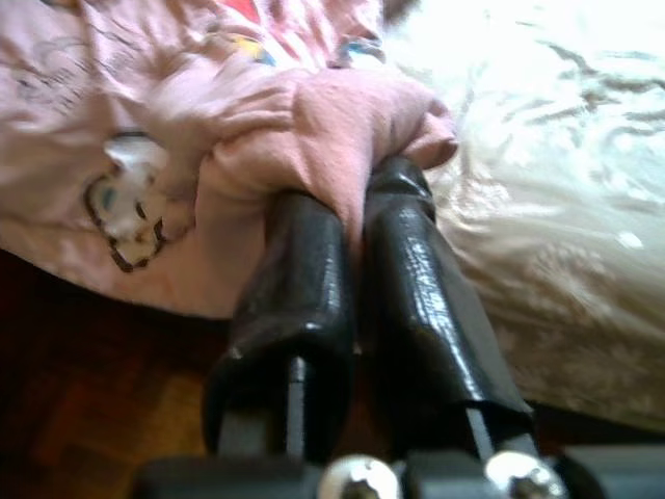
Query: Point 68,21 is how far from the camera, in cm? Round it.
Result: 43
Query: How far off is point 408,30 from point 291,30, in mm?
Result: 158
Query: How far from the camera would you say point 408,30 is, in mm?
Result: 555
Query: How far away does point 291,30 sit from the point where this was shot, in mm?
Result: 526
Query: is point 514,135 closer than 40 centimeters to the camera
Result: Nope
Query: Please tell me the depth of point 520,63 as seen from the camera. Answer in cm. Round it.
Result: 54
